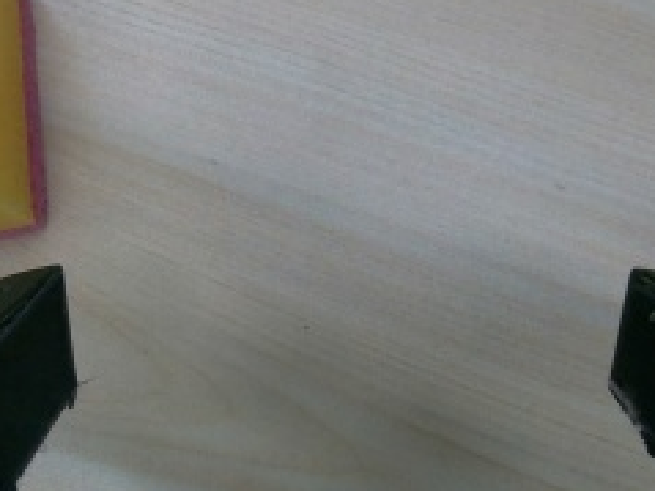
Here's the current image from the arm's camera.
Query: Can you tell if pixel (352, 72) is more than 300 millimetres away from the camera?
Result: nope
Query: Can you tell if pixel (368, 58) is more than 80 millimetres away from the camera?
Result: yep
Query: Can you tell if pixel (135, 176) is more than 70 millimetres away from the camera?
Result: yep
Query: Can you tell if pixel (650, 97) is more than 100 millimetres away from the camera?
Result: yep
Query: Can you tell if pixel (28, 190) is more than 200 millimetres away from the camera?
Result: nope
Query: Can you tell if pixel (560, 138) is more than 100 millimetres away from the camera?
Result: yep
